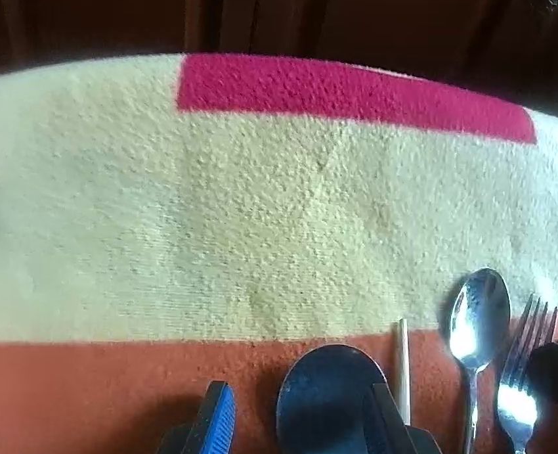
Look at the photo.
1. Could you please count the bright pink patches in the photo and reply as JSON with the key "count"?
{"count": 1}
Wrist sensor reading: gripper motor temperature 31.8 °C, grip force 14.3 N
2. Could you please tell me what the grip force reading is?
14.3 N
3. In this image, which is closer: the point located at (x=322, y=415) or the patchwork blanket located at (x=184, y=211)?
The point located at (x=322, y=415).
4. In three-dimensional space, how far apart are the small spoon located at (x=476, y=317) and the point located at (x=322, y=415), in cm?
8.0 cm.
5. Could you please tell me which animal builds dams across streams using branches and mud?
Beavers build dams across streams using branches and mud.
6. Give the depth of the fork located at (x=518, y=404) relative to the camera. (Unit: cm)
13.4 cm.
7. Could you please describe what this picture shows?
A gripper reaches over a cream, orange and pink cloth on which lie a dark rounded object, a thin pale stick, a metal spoon and a metal fork.
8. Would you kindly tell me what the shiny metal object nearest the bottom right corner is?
It is a metal fork.
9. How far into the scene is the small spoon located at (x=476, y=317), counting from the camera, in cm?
15.1 cm.
